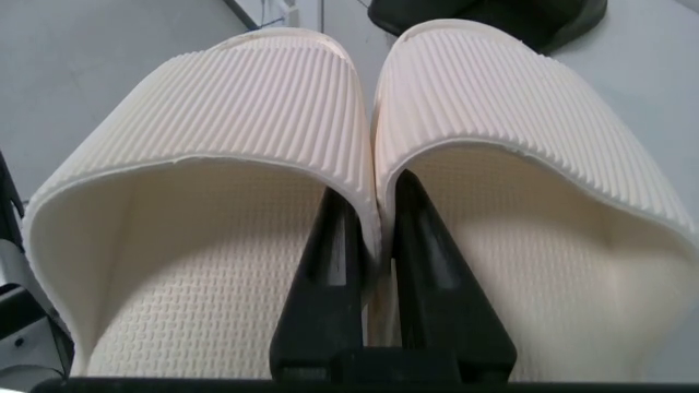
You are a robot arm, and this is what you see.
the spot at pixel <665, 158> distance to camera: 0.29 m.
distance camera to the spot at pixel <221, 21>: 1.54 m.
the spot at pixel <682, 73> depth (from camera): 0.35 m.
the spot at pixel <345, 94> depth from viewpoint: 0.13 m.
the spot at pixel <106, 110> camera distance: 1.32 m.
